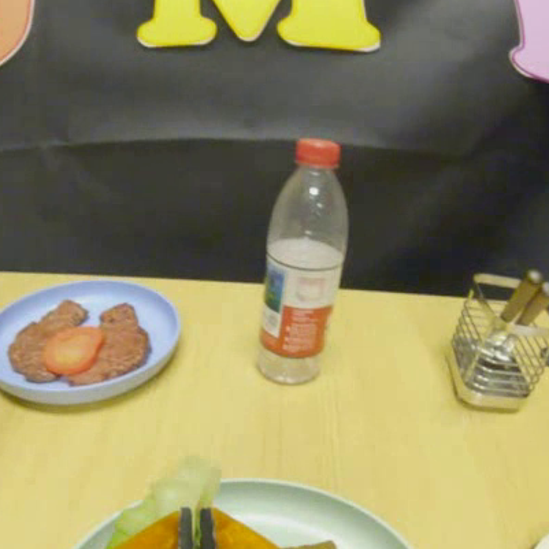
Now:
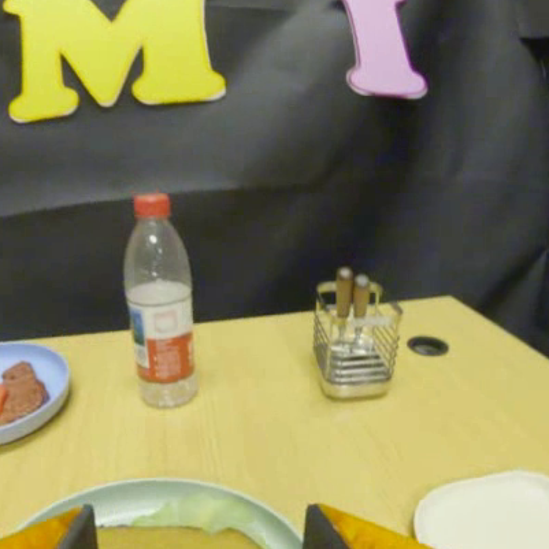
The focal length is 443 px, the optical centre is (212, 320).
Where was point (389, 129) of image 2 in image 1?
[545, 116]
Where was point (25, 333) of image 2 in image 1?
[133, 269]
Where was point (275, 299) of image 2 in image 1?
[408, 272]
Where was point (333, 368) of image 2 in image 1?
[476, 372]
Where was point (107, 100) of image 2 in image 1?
[248, 35]
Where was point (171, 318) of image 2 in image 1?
[318, 286]
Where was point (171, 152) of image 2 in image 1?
[315, 100]
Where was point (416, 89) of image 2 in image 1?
out of view
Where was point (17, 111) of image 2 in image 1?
[146, 35]
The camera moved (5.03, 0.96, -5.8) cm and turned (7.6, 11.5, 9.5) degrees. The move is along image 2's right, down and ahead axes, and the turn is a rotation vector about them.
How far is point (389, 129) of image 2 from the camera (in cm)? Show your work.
In image 1: (545, 116)
Lens distortion: too large to triangulate
Depth ≈ 70.5 cm
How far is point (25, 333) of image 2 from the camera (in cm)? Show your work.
In image 1: (133, 269)
Lens distortion: too large to triangulate
Depth ≈ 74.9 cm
